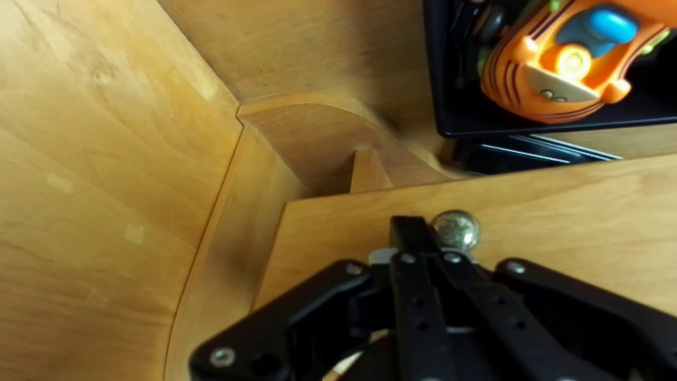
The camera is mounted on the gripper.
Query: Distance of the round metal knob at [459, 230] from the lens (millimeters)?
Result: 164 mm
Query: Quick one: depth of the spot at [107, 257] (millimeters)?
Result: 242 mm
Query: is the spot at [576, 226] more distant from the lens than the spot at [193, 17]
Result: nope
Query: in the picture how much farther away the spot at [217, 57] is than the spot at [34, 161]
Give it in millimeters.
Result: 121 mm
